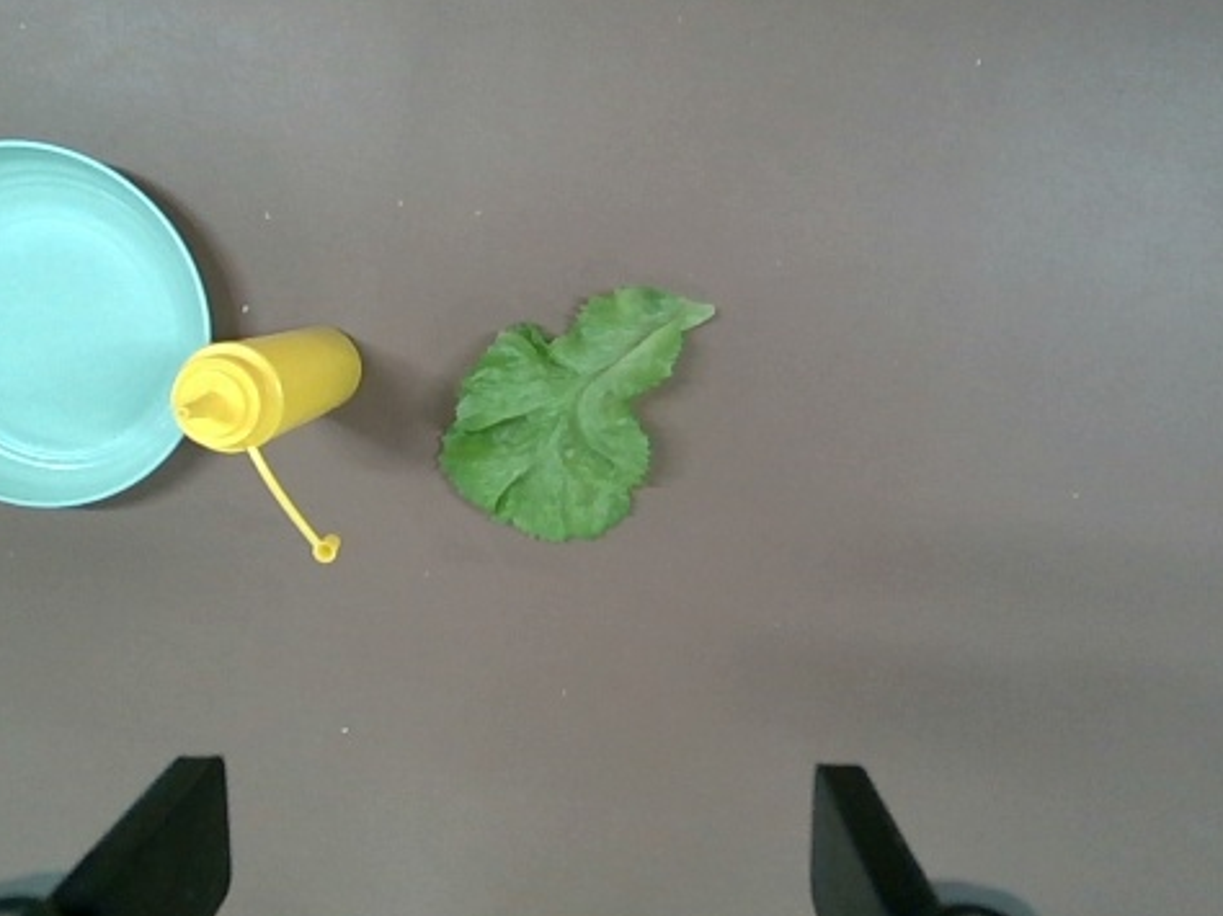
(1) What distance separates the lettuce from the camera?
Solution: 54.9 cm.
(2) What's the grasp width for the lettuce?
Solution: 9.8 cm.
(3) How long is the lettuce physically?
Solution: 14.2 cm.
